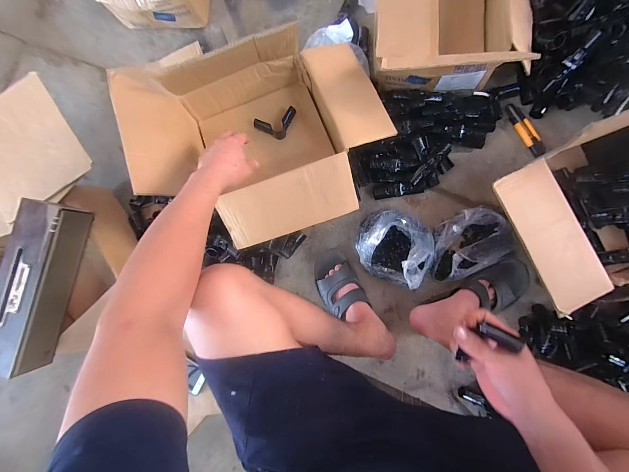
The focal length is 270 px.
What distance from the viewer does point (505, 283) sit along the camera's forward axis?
0.64 m

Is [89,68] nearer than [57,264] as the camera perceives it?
No

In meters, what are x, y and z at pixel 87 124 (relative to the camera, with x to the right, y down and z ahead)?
(-0.717, -0.352, 0.848)

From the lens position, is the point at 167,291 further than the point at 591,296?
No

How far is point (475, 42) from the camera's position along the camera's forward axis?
2.232 feet

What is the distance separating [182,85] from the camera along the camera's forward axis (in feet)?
1.92

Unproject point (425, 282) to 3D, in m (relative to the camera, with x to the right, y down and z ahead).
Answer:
(0.290, 0.122, 0.700)

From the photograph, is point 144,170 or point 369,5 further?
point 369,5

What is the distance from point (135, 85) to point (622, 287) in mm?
1083

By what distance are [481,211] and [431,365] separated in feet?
1.34

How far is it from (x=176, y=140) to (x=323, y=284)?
1.559ft

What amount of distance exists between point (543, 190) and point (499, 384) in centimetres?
43.7

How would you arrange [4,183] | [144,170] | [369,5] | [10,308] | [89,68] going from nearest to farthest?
[144,170]
[10,308]
[4,183]
[369,5]
[89,68]

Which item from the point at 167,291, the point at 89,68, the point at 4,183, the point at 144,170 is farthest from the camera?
the point at 89,68

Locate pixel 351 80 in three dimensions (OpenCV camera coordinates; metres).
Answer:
(0.087, -0.360, 0.623)

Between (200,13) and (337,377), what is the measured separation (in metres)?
1.05

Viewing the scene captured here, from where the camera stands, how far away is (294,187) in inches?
22.73

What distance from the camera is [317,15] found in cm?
80.6

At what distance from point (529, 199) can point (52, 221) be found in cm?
101.2

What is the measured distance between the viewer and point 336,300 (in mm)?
676

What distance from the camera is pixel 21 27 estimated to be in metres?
0.94

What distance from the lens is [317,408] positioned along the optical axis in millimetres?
393

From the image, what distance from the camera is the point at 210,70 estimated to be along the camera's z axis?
1.881ft
